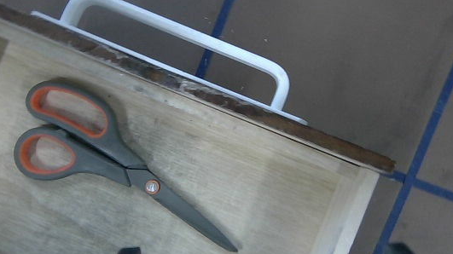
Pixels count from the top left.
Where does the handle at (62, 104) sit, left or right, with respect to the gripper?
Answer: Left, as far as I can tell.
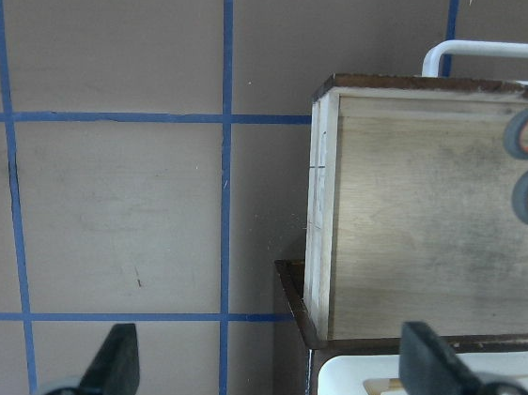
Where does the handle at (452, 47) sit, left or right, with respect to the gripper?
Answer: Right, as far as I can tell.
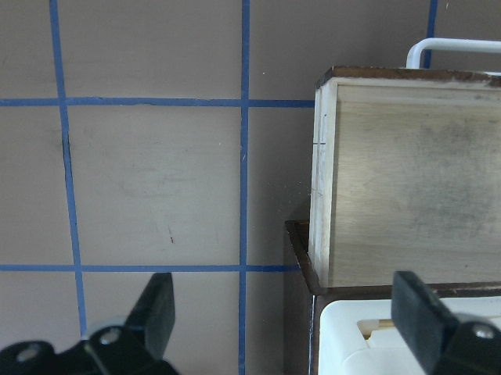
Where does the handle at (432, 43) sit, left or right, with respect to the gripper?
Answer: Right, as far as I can tell.
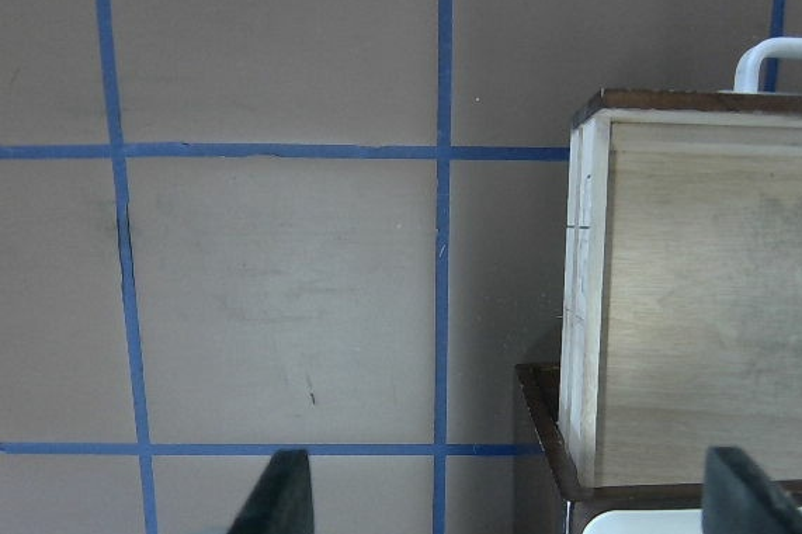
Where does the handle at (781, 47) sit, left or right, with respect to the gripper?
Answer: Right, as far as I can tell.
